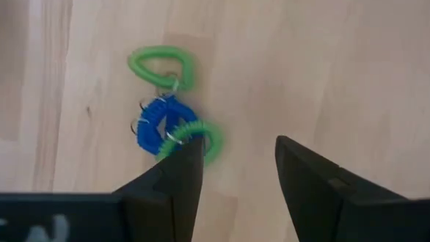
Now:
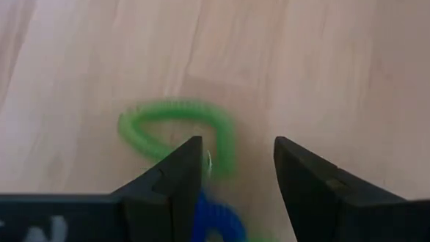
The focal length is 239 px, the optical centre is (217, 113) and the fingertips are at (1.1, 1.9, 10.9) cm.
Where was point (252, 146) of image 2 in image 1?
[204, 75]
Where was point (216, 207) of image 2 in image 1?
[181, 108]
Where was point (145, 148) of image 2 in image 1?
[143, 75]
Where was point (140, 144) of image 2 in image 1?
[142, 74]
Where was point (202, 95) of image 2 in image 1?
[175, 43]
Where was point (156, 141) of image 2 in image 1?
[150, 72]
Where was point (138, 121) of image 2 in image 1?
[139, 60]
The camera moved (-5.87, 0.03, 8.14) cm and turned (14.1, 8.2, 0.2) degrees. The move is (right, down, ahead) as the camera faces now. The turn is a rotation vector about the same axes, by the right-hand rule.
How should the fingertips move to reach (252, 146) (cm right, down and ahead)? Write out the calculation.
In image 1: (204, 75)
Lens distortion: small
With the camera's turn undone = (204, 75) rotated by (-14.1, -8.2, -0.2) degrees = (169, 134)
Parallax in x = 169 - 252 = -83 px
Pixels from centre = 169 - 217 = -48 px
Depth = (focal length * move right - pixels from centre * move ahead) / parallax = (239 * (-5.87) - (-48) * 8.14) / (-83) = (-1402.93 - (-390.72)) / (-83) = -1012.21 / (-83) = 12.2 cm
Right of the camera = (x - centre x) * depth / focal length = (252 - 217) * 12.2 / 239 = 1.8 cm
Down from the camera = (y - centre y) * depth / focal length = (146 - 113) * 12.2 / 239 = 1.7 cm
Offset = (right, down, depth) - fingertips = (1.8, 1.7, 12.2) - (1.1, 1.9, 10.9) = (0.7, -0.2, 1.3) cm
If I closed now, would that point be between the fingertips? maybe
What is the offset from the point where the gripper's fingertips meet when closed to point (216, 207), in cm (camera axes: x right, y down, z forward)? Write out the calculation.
In image 1: (181, 108)
Lens distortion: small
With the camera's turn undone = (181, 108) rotated by (-14.1, -8.2, -0.2) degrees = (143, 169)
Parallax in x = 143 - 216 = -73 px
Pixels from centre = 143 - 217 = -74 px
Depth = (focal length * move right - pixels from centre * move ahead) / parallax = (239 * (-5.87) - (-74) * 8.14) / (-73) = (-1402.93 - (-602.36)) / (-73) = -800.57 / (-73) = 11.0 cm
Right of the camera = (x - centre x) * depth / focal length = (216 - 217) * 11.0 / 239 = 0.0 cm
Down from the camera = (y - centre y) * depth / focal length = (207 - 113) * 11.0 / 239 = 4.3 cm
Offset = (right, down, depth) - fingertips = (0.0, 4.3, 11.0) - (1.1, 1.9, 10.9) = (-1.1, 2.4, 0.1) cm
If I closed now, would that point be between the fingertips? no
